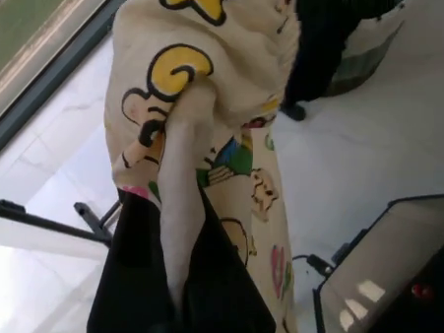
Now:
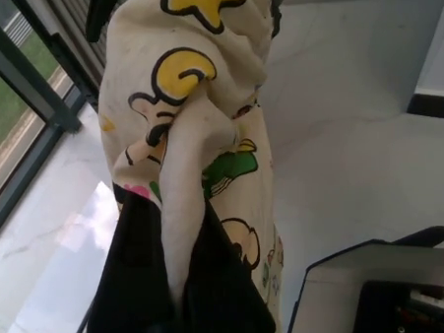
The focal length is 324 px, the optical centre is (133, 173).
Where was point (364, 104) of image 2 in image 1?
out of view
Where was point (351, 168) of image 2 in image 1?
out of view
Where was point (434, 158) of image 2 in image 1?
out of view
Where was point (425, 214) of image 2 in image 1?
out of view
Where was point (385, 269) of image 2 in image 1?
out of view
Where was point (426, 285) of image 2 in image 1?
out of view
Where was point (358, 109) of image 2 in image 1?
out of view
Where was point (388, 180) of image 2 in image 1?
out of view
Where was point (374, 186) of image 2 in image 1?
out of view
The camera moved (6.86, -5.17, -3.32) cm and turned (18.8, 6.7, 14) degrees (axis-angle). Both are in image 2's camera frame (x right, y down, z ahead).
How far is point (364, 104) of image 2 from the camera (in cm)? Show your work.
Same point in image 1: out of view, so can't triangulate
Depth by eye ≈ 88.7 cm
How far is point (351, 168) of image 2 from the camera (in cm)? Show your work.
Same point in image 1: out of view, so can't triangulate
Depth by eye ≈ 81.1 cm
